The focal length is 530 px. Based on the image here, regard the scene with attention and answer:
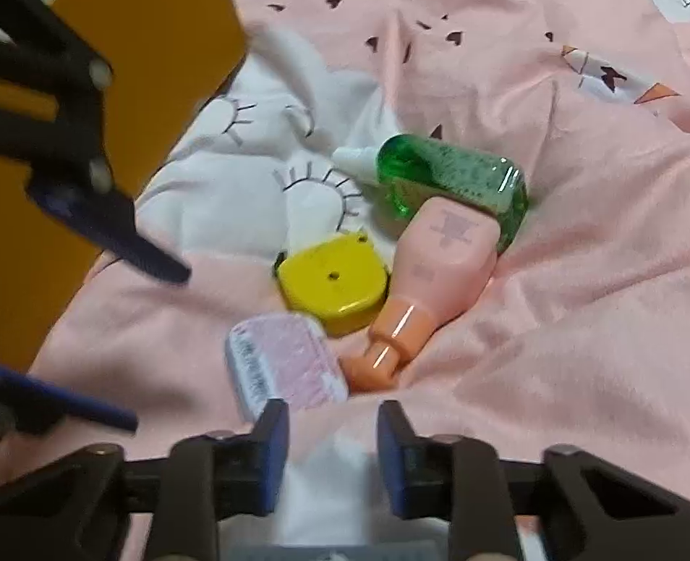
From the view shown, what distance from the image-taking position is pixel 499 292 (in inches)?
9.98

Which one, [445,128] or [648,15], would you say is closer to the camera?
[445,128]

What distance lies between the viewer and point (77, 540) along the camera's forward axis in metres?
0.058

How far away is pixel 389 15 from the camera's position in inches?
13.93

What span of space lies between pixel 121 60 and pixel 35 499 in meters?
0.223

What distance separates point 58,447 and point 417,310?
170 millimetres

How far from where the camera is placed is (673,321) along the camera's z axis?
18.6 centimetres

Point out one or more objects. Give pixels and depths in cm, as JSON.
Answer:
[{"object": "green bottle", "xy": [453, 181], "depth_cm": 26.7}, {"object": "flat pink tin", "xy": [283, 369], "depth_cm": 24.0}, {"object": "orange cap", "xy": [404, 328], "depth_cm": 24.8}, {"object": "bedcover", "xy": [670, 304], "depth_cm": 19.1}, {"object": "yellow round case", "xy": [333, 282], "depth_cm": 27.4}, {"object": "open orange box", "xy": [4, 203], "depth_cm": 19.2}]

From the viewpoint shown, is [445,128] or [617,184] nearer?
[617,184]

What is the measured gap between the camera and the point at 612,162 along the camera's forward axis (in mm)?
247

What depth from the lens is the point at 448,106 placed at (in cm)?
31.0

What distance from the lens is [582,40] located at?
0.370 meters

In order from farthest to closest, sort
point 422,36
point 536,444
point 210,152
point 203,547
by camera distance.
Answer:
1. point 422,36
2. point 210,152
3. point 536,444
4. point 203,547

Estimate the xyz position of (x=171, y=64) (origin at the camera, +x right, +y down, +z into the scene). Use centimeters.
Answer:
(-9.4, -11.7, 26.8)

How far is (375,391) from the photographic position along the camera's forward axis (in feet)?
0.789

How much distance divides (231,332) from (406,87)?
0.622 ft

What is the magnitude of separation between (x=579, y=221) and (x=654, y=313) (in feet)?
0.239

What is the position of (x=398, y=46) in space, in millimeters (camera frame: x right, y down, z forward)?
(37, -157, 340)
